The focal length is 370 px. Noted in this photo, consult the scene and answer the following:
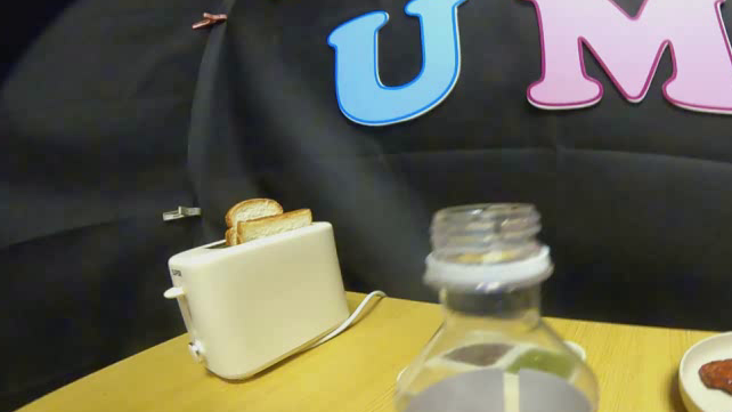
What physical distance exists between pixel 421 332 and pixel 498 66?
1.576 feet

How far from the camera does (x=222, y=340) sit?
0.383 m

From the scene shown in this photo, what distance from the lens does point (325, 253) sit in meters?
0.497

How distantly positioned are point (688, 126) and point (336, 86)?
0.651 m

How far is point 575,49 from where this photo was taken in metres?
0.469

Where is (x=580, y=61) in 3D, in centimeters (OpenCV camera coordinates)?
(29.0, -27.4, 46.5)

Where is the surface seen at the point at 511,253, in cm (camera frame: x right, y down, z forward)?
(3.3, 1.2, 8.1)

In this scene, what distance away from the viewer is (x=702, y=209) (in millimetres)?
358

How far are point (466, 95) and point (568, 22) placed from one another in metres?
0.223

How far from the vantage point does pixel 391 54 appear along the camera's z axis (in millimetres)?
680

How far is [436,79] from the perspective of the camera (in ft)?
2.036

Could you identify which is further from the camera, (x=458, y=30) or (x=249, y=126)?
(x=249, y=126)

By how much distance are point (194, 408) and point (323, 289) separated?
24.5 cm

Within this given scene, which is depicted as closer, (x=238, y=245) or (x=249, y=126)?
(x=238, y=245)

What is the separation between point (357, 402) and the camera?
12.12 inches

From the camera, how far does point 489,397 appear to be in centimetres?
7.4

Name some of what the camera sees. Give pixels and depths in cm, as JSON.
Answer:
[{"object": "toaster", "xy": [261, 309], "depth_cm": 41.5}]

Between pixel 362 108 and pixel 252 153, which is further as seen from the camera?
pixel 252 153
